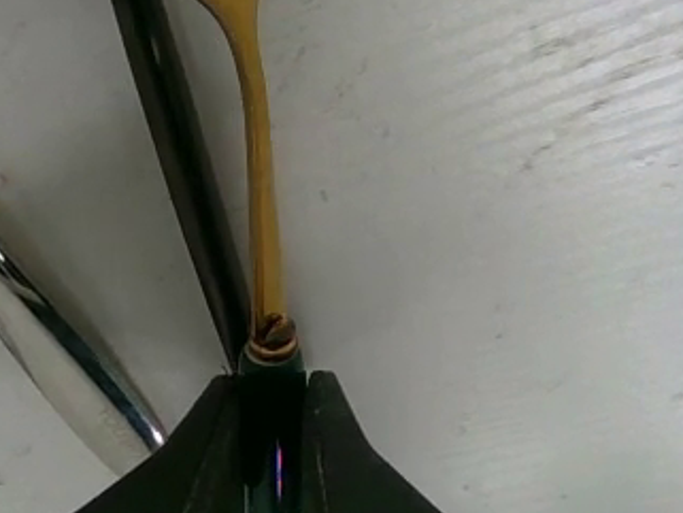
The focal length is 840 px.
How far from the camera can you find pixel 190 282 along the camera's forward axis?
0.147 m

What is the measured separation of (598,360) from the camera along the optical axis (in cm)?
16.0

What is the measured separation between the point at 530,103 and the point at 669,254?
0.039 m

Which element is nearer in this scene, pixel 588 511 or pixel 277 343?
pixel 277 343

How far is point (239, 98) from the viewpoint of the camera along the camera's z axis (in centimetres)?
12.9

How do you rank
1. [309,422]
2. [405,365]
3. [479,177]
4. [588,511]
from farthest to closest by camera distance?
[588,511] → [405,365] → [479,177] → [309,422]

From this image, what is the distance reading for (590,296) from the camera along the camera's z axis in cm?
15.2

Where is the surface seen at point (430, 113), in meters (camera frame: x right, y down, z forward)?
(0.014, -0.022, 0.132)

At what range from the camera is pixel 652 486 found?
17.9 cm

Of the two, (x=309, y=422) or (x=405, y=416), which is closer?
(x=309, y=422)

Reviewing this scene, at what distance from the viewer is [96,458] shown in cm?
17.0

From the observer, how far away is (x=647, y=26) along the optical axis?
12.6cm

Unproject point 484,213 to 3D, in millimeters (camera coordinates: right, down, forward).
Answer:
(24, -7, 142)

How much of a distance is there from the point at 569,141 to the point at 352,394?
0.063 m

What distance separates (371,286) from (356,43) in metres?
0.044

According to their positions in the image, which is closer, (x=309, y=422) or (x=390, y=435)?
(x=309, y=422)

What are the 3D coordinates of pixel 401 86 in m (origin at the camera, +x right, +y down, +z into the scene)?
(0.009, -0.026, 0.129)

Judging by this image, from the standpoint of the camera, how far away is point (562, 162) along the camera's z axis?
0.450 ft

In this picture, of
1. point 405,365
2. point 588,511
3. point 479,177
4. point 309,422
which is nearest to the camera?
point 309,422

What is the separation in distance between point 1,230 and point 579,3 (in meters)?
0.099

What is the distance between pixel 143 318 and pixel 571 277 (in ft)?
0.251

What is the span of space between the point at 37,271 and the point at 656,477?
0.432 ft

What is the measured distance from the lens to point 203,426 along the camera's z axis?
112mm
